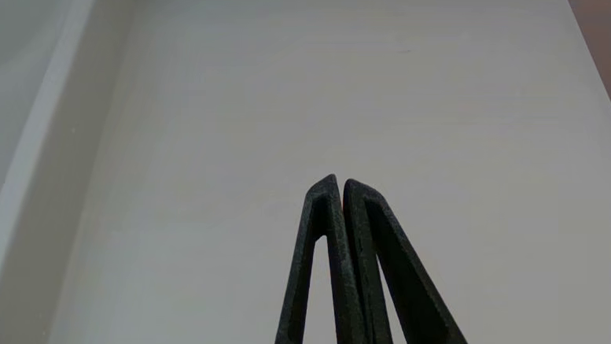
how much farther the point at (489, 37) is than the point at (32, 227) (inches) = 6.8
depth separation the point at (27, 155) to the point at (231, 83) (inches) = 5.2
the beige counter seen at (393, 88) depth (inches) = 15.8
